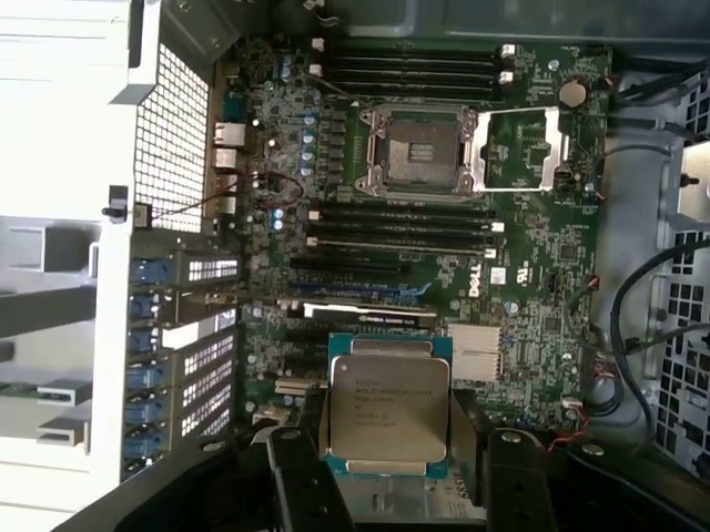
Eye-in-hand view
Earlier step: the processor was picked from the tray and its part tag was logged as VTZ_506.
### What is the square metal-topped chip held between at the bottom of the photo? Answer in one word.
Fingers

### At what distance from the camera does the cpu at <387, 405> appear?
around 16.0 centimeters

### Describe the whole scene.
A black gripper holds a processor above the inside of an open computer case. Below it is a green motherboard with memory slots, expansion slots and an open processor socket. Cables run along the right side, and blue plastic clips line the left side of the case.

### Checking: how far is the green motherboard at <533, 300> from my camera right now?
around 35.4 centimeters

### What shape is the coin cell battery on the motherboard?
The battery is round.

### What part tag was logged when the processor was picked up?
VTZ_506

